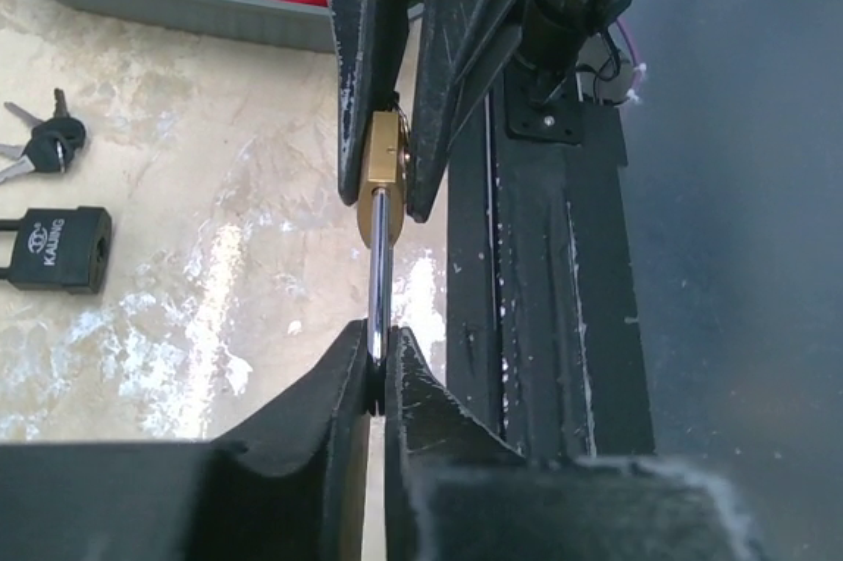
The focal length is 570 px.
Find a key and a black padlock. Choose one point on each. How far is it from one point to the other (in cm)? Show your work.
Key: pixel (47, 153), depth ≈ 39.0 cm
Black padlock: pixel (65, 244), depth ≈ 35.7 cm
Offset in the image plane ≈ 7.0 cm
Depth offset = 39.0 - 35.7 = 3.3 cm
Distance = sqrt(offset in the image plane^2 + depth offset^2) = sqrt(7.0^2 + 3.3^2) = 7.7 cm
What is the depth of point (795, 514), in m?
0.401
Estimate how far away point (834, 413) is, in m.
0.443
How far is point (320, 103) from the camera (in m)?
0.478
